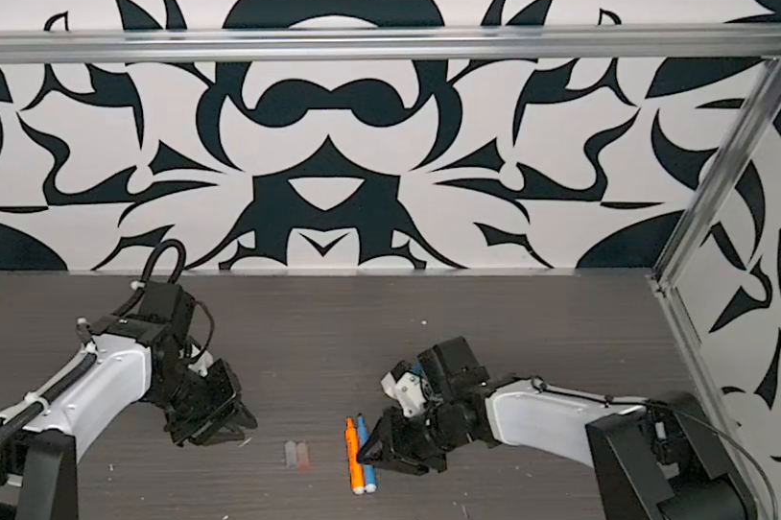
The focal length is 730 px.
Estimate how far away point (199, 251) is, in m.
1.246
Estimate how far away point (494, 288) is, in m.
1.231
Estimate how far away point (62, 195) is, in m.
1.152
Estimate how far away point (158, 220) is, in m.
1.190
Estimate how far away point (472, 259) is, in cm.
126.3
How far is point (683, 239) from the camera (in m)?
1.191
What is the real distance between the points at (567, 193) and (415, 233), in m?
0.245
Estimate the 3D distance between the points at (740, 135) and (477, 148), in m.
0.367
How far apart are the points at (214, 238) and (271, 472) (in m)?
0.434
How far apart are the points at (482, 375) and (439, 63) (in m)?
0.447
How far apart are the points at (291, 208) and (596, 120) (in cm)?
46.9
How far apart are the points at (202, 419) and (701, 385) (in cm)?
79.9
